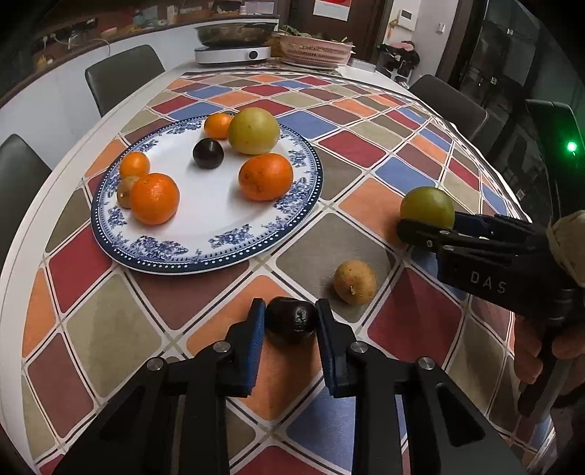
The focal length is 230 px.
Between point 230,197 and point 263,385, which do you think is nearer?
point 263,385

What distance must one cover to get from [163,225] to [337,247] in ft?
0.431

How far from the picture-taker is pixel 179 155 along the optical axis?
7.92 inches

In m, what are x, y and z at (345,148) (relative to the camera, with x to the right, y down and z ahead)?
(0.065, -0.118, 0.242)

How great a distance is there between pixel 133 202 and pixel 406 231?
0.659 ft

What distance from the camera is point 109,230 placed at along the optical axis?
0.132 meters

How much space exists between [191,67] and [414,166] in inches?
27.48

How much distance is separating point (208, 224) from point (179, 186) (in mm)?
56

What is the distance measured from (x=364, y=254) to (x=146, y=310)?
157 millimetres

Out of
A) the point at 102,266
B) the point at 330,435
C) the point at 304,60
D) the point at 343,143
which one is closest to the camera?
the point at 330,435

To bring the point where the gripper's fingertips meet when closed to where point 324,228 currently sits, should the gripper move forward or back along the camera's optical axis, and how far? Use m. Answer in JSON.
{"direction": "forward", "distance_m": 0.039}

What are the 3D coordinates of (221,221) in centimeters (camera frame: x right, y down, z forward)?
(-5.0, -2.0, 15.9)

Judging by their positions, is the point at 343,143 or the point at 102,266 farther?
the point at 343,143

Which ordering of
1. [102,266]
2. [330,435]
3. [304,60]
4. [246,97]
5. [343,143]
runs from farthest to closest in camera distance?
1. [304,60]
2. [246,97]
3. [343,143]
4. [102,266]
5. [330,435]

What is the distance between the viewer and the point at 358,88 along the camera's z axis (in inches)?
17.47

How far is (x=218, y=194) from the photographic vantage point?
0.574 ft

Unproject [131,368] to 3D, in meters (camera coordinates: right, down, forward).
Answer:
(-0.095, 0.073, 0.096)

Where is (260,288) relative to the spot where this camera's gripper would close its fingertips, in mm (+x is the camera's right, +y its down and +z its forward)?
(-18, -10, 7)

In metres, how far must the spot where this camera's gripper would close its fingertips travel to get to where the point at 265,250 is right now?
0.043

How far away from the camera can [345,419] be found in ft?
0.319

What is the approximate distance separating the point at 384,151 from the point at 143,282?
0.971ft

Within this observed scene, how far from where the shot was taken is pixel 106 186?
0.515 ft

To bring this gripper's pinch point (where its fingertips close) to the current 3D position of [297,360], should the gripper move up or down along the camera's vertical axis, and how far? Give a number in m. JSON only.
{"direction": "down", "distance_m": 0.028}

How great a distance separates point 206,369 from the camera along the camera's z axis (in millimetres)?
64

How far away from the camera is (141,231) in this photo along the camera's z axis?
0.461 ft

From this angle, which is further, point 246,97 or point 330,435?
point 246,97

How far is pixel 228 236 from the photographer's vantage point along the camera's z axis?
14.4 centimetres
